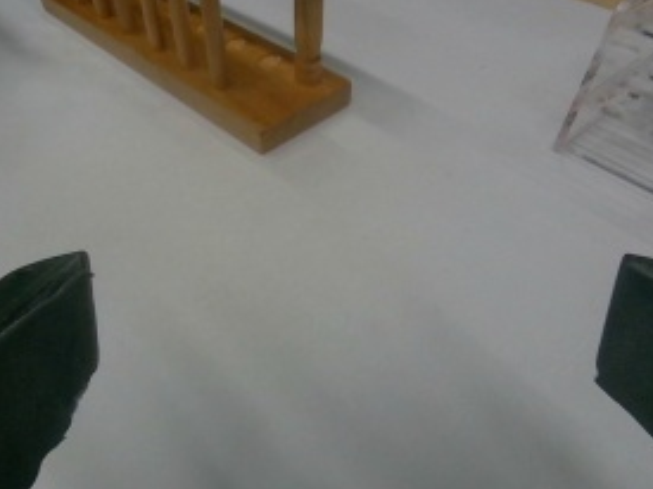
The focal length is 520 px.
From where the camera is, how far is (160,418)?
164mm

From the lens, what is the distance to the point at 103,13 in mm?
321

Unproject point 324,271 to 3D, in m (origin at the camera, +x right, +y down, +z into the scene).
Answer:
(-0.001, 0.011, 0.211)

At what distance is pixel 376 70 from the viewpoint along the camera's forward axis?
0.324 m

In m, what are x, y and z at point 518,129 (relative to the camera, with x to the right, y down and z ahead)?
(0.104, -0.062, 0.286)

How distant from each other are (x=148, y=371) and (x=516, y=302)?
0.460 ft

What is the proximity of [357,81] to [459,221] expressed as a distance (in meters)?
0.125

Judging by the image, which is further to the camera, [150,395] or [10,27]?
[10,27]

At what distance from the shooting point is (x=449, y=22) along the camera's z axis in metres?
0.372

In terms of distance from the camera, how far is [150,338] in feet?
0.605

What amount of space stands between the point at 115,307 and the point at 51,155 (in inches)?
4.30

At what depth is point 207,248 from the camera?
0.710 ft

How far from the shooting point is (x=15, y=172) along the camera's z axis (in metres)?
0.243

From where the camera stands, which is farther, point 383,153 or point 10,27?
point 10,27

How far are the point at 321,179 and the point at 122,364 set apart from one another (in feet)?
0.411

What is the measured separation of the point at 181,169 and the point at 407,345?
13.9 cm

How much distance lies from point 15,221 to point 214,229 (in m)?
0.089

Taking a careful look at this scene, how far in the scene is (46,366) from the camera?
0.068 meters

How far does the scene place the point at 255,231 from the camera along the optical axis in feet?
0.736

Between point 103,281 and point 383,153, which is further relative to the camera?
point 383,153

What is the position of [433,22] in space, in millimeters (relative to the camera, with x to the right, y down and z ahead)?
(75, -158, 371)

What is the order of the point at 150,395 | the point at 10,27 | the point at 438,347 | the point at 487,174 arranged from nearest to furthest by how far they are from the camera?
the point at 150,395 < the point at 438,347 < the point at 487,174 < the point at 10,27

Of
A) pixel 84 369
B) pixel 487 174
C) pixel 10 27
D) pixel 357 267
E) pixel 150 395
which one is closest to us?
pixel 84 369
